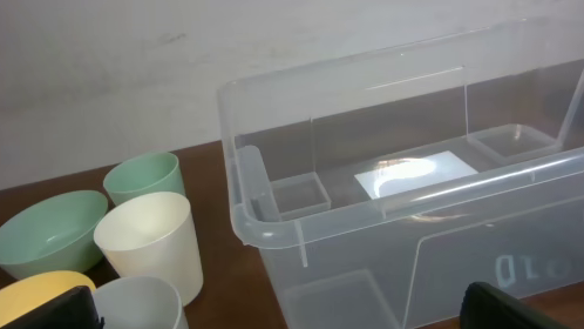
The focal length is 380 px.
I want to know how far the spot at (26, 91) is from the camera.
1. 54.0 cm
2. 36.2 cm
1
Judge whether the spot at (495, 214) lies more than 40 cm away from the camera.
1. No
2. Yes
1
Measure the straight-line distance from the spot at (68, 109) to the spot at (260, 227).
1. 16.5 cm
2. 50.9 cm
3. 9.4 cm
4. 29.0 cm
2
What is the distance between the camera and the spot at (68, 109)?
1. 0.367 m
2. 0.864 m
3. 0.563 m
3
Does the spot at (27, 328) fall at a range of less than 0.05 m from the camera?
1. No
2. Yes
1
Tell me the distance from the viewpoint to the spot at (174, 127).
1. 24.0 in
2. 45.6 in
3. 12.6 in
1
